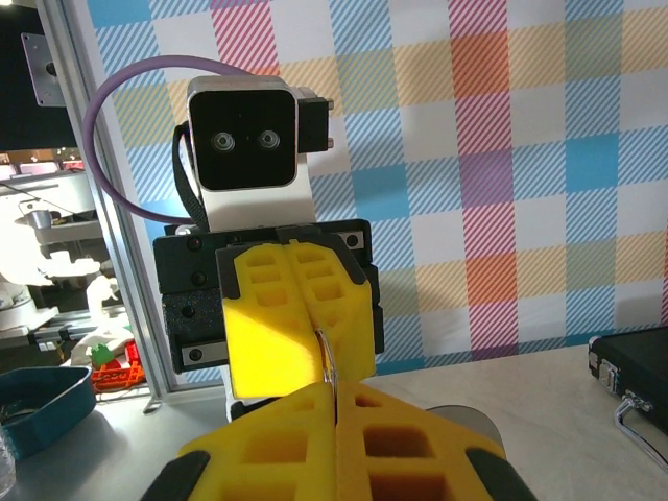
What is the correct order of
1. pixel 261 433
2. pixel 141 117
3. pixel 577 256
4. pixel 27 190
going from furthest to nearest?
pixel 27 190, pixel 577 256, pixel 141 117, pixel 261 433

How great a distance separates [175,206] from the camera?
0.67m

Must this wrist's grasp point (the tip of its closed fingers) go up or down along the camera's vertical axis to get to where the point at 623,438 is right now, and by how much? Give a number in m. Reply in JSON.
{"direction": "down", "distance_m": 0.186}

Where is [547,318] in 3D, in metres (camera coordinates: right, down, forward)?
(0.395, 0.121, 0.737)

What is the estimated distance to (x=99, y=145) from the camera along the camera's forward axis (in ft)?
2.06

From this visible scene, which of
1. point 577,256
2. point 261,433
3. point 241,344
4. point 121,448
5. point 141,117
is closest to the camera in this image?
point 261,433

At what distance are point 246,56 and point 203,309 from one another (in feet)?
1.79

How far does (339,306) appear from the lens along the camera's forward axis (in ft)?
0.42

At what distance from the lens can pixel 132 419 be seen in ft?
2.17

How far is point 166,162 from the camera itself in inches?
25.69

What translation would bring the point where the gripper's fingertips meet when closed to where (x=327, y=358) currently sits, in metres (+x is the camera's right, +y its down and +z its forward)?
(-0.002, -0.007, 0.016)

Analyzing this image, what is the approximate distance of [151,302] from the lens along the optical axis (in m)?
0.70

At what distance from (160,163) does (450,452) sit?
0.68 m

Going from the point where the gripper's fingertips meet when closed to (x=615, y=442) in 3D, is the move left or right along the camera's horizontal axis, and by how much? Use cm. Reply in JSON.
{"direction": "right", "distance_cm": 33.4}

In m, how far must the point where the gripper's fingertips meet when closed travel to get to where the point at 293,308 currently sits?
0.04

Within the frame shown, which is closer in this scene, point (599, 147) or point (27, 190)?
point (599, 147)

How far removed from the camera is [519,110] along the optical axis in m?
0.64

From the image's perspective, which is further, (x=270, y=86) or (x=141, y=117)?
(x=141, y=117)

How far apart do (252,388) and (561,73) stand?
2.330 feet

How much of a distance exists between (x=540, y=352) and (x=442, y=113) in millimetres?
426

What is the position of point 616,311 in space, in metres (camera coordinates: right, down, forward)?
(0.521, 0.108, 0.738)

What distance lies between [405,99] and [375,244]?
0.23 meters

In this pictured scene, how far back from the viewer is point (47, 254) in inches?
41.74

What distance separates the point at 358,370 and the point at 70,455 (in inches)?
26.25

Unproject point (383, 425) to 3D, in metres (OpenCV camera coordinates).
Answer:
(0.010, 0.030, 0.072)

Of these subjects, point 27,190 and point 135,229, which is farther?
point 27,190

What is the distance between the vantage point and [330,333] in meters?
0.12
